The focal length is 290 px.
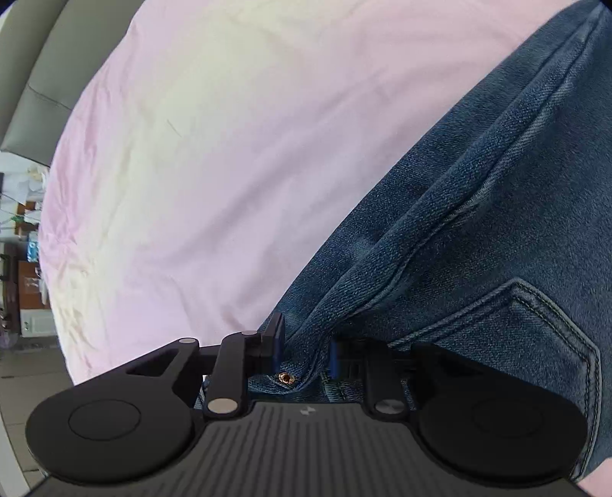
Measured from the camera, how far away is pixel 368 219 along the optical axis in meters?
0.147

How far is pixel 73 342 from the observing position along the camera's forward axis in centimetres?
41.0

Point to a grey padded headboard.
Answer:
[34,95]

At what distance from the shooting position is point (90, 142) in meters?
0.372

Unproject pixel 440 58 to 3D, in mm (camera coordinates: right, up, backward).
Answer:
(86, 135, -144)

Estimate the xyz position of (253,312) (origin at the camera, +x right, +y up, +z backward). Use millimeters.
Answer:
(-40, -36, -200)

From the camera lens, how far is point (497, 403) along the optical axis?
56 mm

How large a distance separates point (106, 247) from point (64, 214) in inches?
9.54

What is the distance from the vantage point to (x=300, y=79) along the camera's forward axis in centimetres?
19.4

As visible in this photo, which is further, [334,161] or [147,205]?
[147,205]

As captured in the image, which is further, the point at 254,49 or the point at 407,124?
the point at 254,49

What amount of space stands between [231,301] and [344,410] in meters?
0.163

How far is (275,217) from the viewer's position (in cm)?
19.9

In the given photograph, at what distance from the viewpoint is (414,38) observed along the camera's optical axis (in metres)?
0.152

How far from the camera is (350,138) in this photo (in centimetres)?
17.5

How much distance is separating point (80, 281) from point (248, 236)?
1.271 feet

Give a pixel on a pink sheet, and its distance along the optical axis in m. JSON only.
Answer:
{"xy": [214, 161], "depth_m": 0.229}

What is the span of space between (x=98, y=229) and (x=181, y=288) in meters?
0.229
